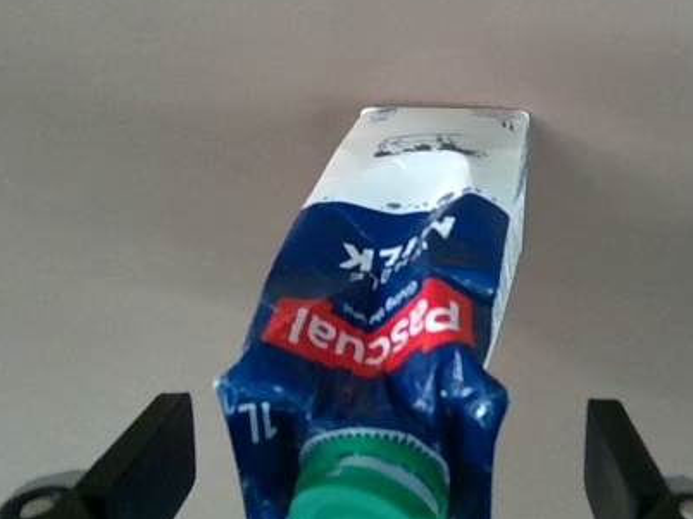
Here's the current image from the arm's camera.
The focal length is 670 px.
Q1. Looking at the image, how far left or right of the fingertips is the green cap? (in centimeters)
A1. 0.2 centimeters left

